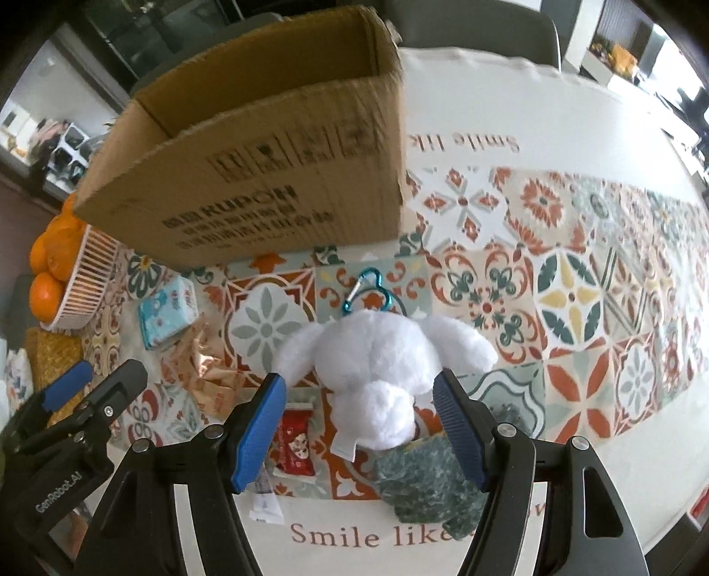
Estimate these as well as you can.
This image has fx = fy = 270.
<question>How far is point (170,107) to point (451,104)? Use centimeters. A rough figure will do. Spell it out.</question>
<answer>thirty-two centimetres</answer>
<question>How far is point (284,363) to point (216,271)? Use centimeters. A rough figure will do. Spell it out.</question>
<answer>thirteen centimetres</answer>
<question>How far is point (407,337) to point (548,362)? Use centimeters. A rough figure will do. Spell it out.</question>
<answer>fourteen centimetres</answer>
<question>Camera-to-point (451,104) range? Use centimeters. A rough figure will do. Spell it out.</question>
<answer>twenty-six centimetres</answer>
